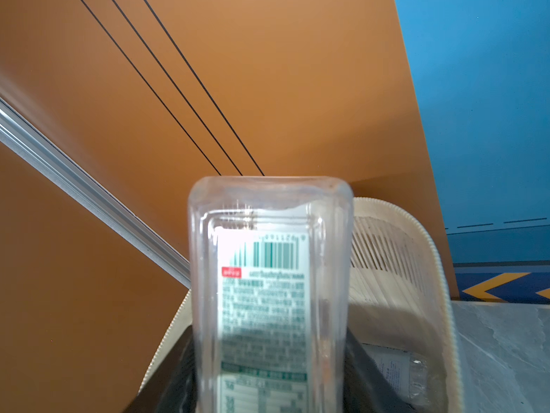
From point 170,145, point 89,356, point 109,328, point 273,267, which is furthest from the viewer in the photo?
point 109,328

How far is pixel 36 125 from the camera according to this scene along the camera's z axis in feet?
1.437

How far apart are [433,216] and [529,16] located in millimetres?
202

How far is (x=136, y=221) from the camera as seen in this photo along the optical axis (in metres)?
0.575

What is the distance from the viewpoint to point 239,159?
34.6 cm

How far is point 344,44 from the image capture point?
0.213 metres

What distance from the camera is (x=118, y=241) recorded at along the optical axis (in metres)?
0.566

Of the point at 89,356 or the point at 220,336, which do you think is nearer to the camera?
the point at 220,336

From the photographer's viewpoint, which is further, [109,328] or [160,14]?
[109,328]

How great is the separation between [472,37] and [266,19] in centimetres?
16.9

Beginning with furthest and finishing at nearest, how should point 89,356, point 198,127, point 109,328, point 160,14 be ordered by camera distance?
point 109,328 > point 89,356 > point 198,127 > point 160,14

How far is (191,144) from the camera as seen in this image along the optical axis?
353 mm

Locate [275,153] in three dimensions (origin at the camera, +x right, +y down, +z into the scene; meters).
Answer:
(0.000, -0.067, 0.319)

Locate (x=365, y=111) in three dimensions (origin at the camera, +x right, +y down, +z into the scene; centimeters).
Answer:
(9.3, -9.3, 24.9)

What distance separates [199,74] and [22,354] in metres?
0.555

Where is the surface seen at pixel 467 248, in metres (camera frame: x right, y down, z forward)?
(0.264, 0.054, 0.337)

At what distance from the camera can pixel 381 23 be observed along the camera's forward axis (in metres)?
0.196

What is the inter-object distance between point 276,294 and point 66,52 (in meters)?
0.423

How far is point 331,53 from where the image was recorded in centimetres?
22.1

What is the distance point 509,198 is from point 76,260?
2.391 feet

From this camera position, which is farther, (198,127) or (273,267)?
(198,127)

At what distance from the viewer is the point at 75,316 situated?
0.482 metres

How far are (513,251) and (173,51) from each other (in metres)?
0.479
